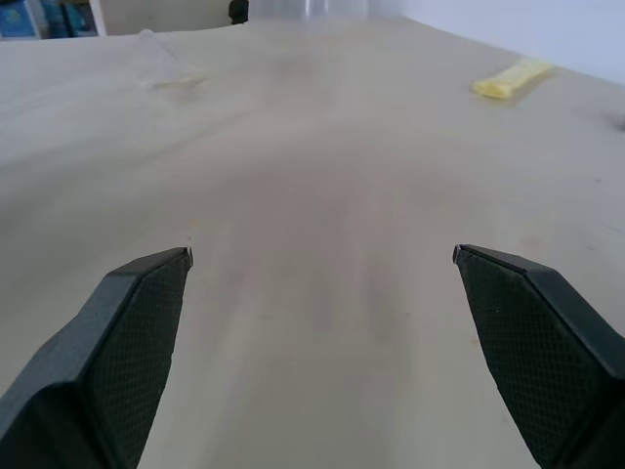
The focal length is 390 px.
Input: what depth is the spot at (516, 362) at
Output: The depth of the spot at (516, 362) is 75mm.
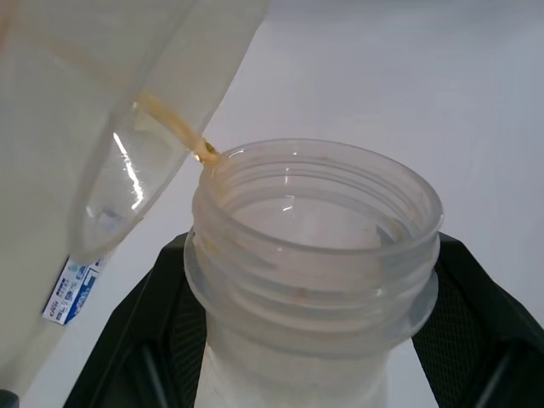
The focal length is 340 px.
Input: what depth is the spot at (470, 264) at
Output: The depth of the spot at (470, 264) is 74mm.
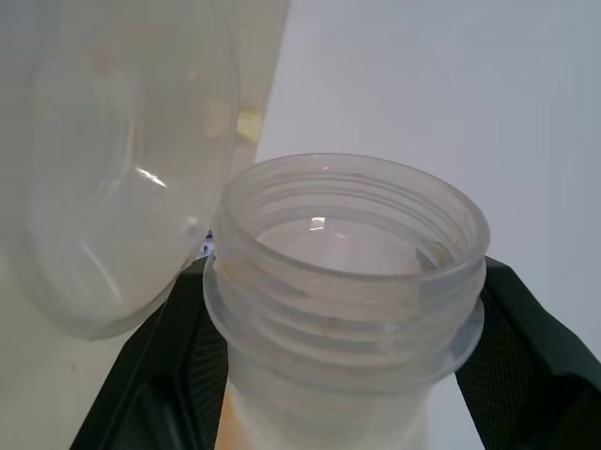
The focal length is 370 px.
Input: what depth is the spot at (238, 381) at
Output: The depth of the spot at (238, 381) is 77mm.
